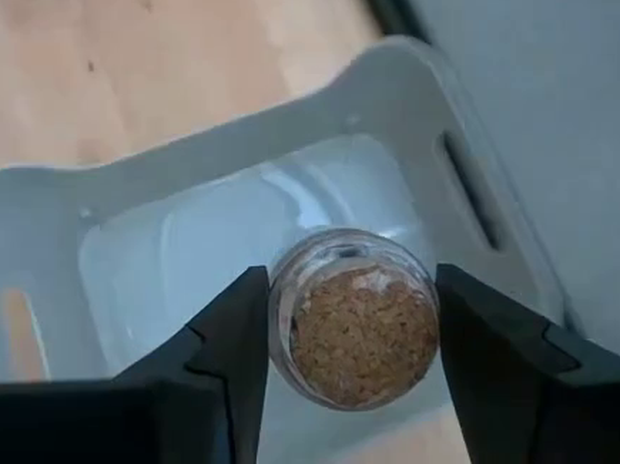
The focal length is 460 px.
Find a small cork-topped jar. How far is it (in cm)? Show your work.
Pixel: (354, 301)
Edge pixels: (354, 229), (354, 409)
Size in the image = 409 - 229 = 180 px
True size ≈ 3.6 cm
Depth = focal length × true size / size in the image = 460 × 3.6 / 180 = 9.2 cm
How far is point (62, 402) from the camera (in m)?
0.035
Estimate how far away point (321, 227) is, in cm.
24.8
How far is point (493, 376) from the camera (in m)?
0.076
